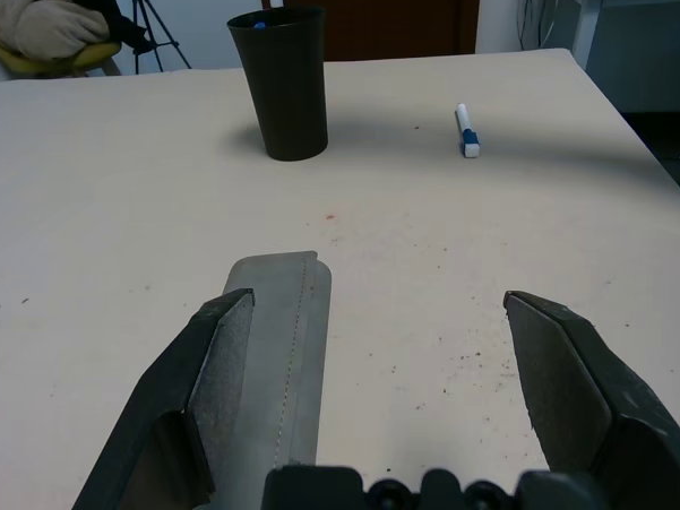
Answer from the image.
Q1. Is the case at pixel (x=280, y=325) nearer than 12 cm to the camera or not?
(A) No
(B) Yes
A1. A

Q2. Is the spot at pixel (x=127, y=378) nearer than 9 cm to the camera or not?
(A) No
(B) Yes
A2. A

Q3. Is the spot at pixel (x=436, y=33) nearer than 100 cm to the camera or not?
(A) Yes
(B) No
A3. B

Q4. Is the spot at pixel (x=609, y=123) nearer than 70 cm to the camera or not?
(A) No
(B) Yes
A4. B

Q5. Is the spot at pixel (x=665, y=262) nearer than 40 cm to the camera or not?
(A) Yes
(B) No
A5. A

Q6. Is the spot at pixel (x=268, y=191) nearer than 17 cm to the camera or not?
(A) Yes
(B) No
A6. B

